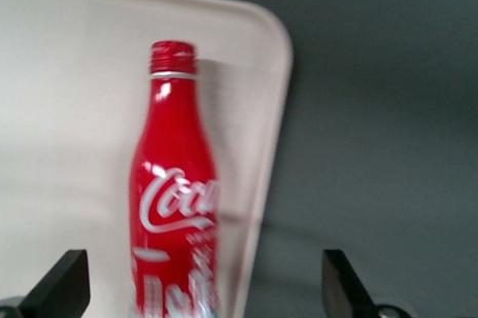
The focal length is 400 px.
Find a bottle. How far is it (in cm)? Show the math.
Location: (174, 187)
Endpoints: (130, 204), (216, 204)
Span in the image = 216 - 130 = 86 px
Physical span ≈ 5.0 cm
Depth = focal length × physical span / span in the image = 400 × 5.0 / 86 = 23.3 cm
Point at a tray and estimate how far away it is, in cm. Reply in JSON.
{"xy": [21, 61], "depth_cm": 28.1}
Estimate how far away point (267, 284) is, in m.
0.27
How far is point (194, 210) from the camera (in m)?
0.22
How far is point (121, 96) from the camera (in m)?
0.28
